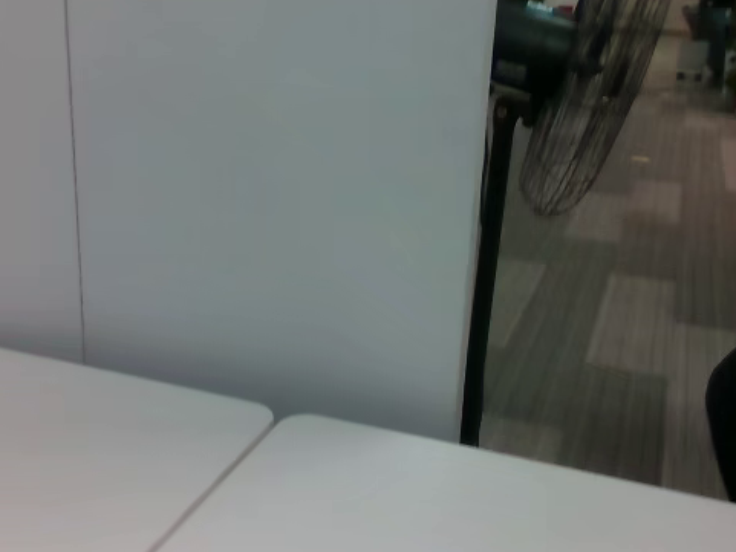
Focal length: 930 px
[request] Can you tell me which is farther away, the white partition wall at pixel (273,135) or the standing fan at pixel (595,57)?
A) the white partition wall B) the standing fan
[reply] B
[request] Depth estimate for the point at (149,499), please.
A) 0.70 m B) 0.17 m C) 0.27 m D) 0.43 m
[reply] A
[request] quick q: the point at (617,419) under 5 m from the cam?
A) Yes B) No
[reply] A
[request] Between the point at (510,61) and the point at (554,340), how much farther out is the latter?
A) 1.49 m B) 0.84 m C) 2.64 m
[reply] A
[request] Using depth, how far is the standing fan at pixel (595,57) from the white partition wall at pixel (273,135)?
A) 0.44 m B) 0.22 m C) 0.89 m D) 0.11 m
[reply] C
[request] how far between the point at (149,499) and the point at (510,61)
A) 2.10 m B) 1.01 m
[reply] B
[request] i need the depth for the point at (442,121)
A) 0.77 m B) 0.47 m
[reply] A
